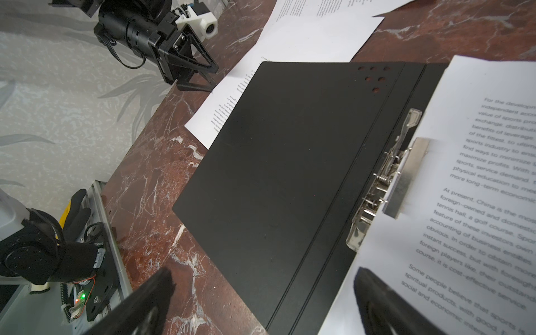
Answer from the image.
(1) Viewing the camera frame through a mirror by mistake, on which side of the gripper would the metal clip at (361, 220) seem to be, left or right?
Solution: left
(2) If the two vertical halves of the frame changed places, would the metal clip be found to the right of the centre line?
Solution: no
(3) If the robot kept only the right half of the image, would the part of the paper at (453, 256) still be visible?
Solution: yes
